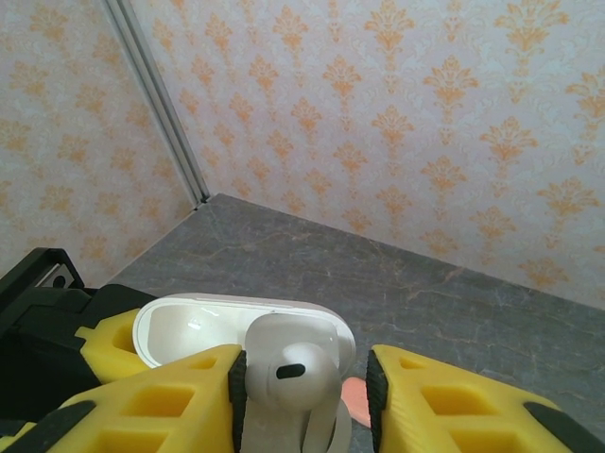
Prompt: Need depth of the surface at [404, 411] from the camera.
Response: About 62 millimeters

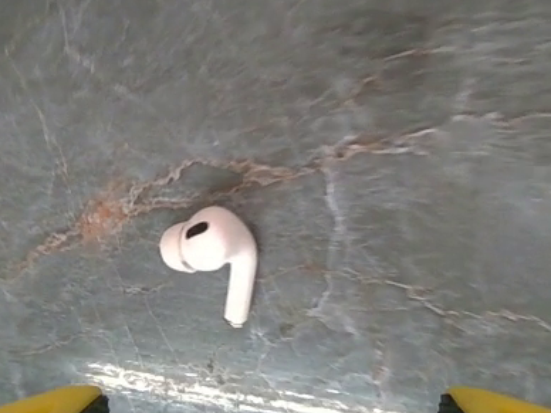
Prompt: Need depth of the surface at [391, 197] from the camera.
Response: About 136 millimeters

